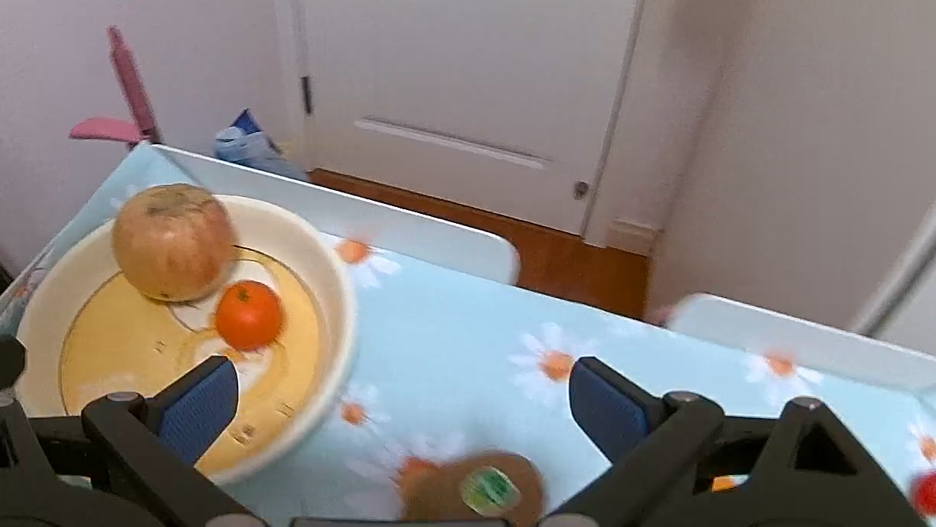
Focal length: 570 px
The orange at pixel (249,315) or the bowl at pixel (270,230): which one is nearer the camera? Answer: The orange sits closer.
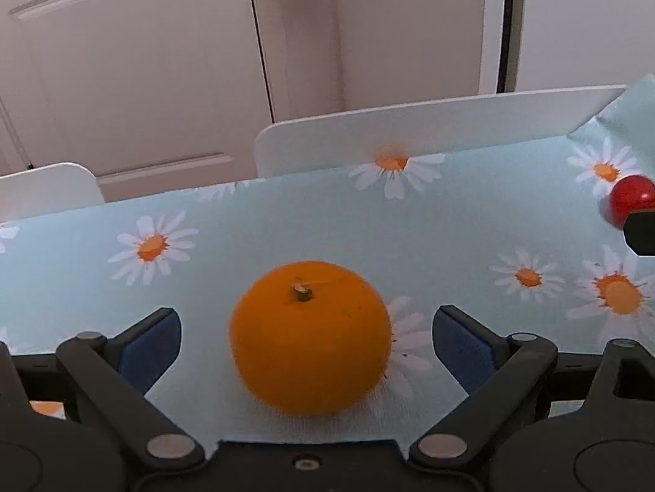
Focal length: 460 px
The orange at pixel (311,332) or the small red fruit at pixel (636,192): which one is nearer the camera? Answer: The orange sits closer.
